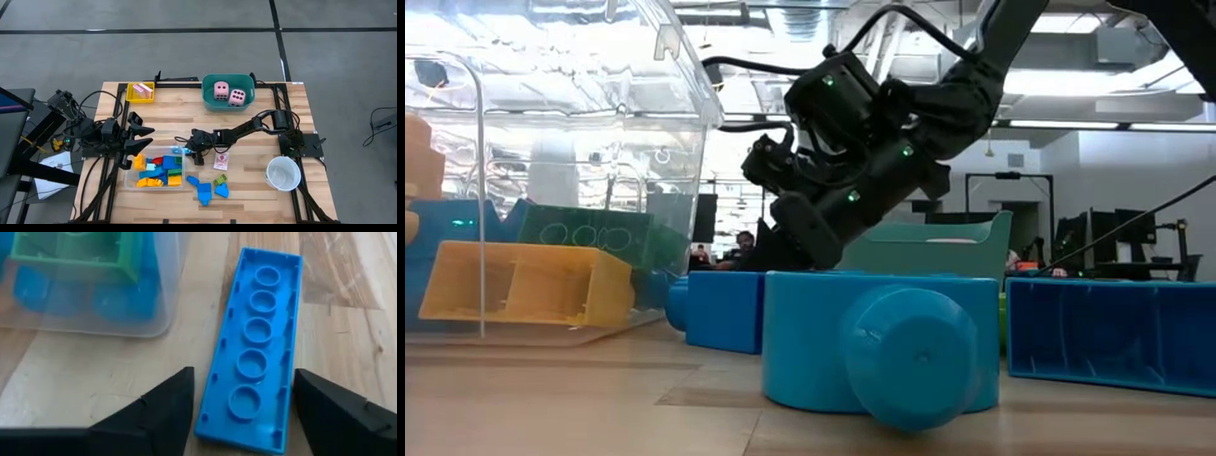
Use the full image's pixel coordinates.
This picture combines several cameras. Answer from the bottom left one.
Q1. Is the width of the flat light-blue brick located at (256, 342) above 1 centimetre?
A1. Yes

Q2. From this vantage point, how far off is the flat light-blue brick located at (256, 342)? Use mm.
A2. 100 millimetres

